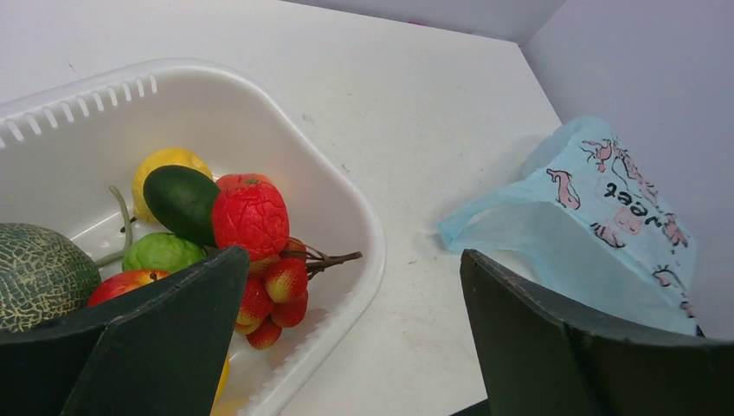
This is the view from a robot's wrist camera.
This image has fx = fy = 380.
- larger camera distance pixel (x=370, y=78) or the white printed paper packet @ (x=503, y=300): White printed paper packet not visible
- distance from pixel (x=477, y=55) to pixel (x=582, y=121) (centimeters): 34.0
